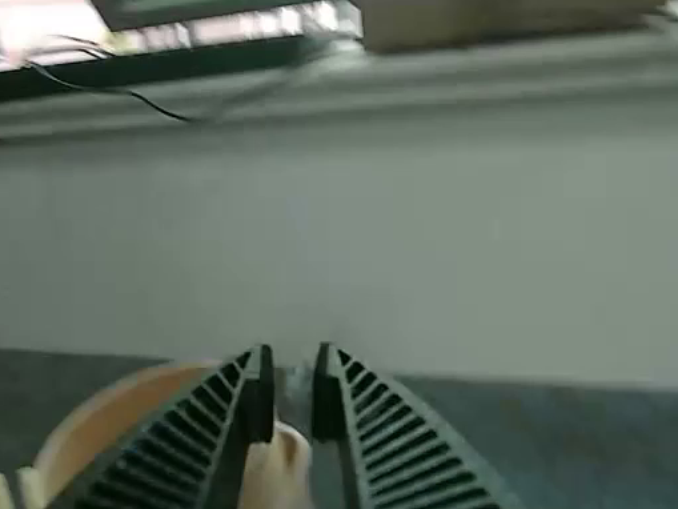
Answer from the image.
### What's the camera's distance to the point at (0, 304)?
About 60.3 centimeters

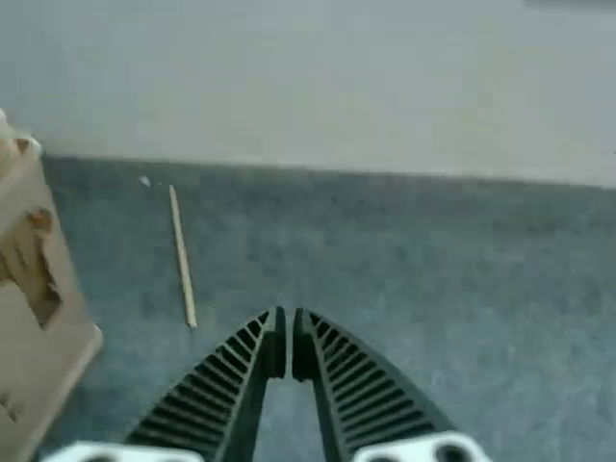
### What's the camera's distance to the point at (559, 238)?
About 46.0 centimeters

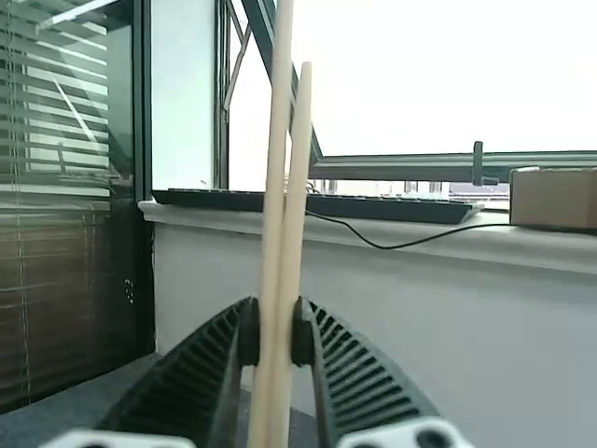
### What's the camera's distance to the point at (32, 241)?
About 56.6 centimeters

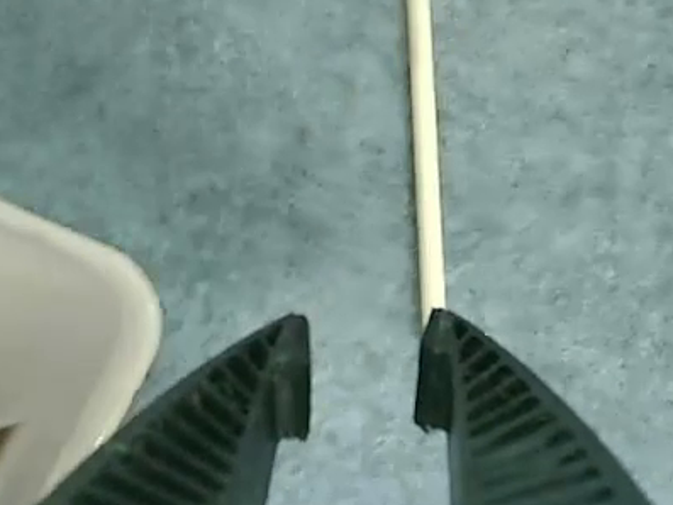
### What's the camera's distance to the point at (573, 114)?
About 19.0 centimeters

